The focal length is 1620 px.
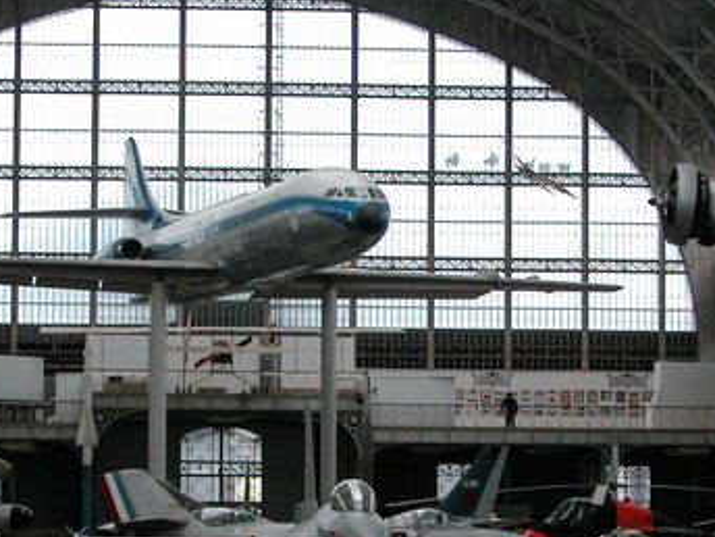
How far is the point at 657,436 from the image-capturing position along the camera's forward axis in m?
60.6

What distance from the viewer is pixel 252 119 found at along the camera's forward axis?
6485 centimetres

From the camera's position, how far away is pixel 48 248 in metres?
63.8

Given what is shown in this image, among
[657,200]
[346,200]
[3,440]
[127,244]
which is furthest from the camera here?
[3,440]

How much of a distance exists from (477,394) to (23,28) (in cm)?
2290

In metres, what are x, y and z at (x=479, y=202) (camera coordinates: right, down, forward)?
(4.85, -2.61, 65.35)

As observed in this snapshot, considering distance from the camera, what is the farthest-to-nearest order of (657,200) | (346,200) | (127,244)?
(127,244), (346,200), (657,200)

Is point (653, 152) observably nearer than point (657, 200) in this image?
No

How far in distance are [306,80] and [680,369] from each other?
18.6 m

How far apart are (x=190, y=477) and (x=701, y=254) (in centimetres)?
2276

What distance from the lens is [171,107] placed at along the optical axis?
6456 centimetres

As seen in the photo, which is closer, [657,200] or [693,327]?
[657,200]

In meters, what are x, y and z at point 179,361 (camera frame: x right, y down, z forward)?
(-6.64, 3.45, 60.38)

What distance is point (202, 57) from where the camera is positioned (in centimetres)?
6512

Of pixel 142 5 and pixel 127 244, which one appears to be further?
pixel 142 5

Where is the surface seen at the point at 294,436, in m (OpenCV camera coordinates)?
(-2.61, 6.89, 66.68)

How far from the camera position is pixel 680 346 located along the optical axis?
65.9m

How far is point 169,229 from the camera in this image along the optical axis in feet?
139

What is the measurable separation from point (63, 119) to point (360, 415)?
1712 centimetres

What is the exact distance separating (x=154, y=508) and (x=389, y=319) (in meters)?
30.6

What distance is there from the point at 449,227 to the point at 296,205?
96.1 feet

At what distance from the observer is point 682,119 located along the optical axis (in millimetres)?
64522

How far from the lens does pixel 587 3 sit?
61.3 meters
